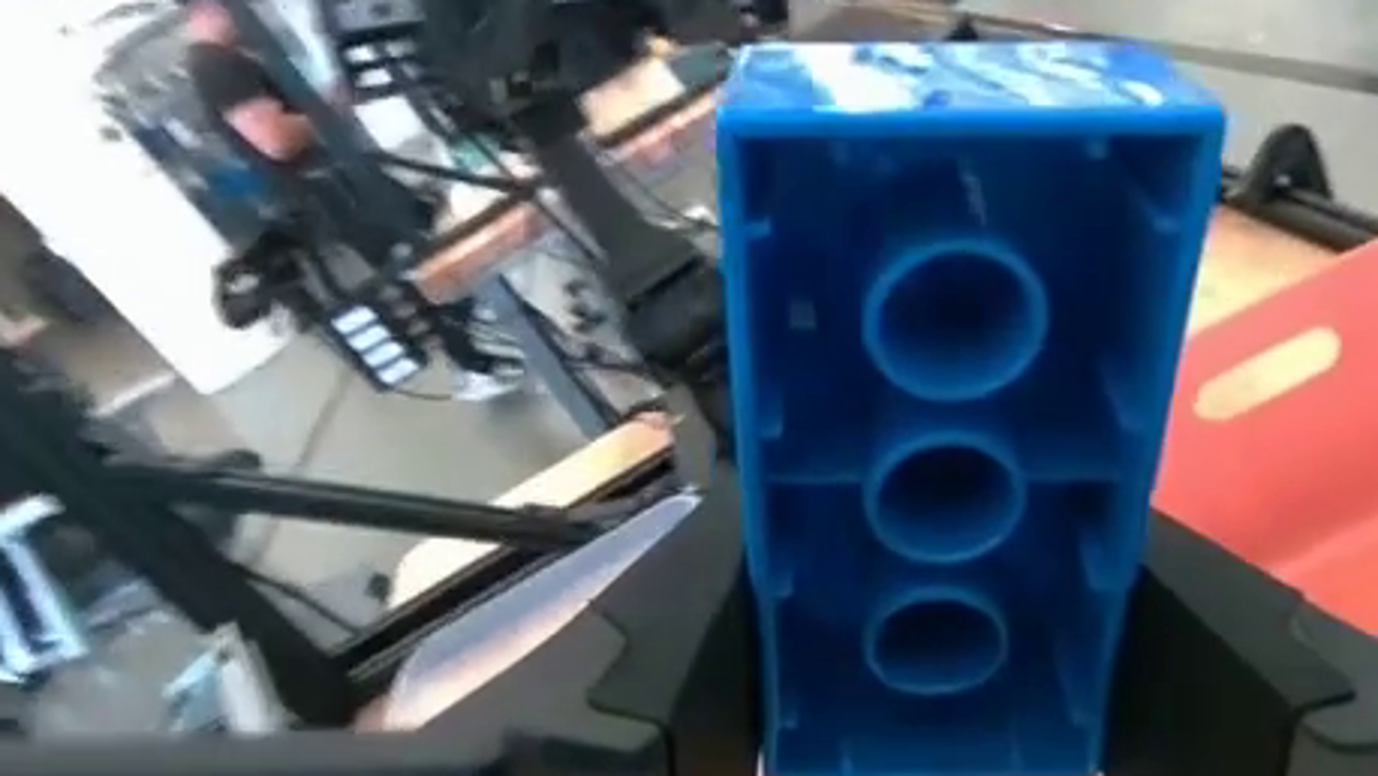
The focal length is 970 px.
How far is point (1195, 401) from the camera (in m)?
0.37
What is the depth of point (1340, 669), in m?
0.06
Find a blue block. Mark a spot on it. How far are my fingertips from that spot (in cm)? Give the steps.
Where the fingertips would meet: pixel (925, 517), depth ≈ 10.9 cm
Blue block: pixel (973, 178), depth ≈ 7.0 cm
Forward = object depth - fingertip depth = 7.0 - 10.9 = -3.9 cm
Right of the fingertips ≈ 0.0 cm
Down from the fingertips ≈ -3.1 cm
Total distance = sqrt(forward^2 + right^2 + down^2) = sqrt((-3.9)^2 + 0.0^2 + (-3.1)^2) = 5.0 cm
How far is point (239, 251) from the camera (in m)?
1.70
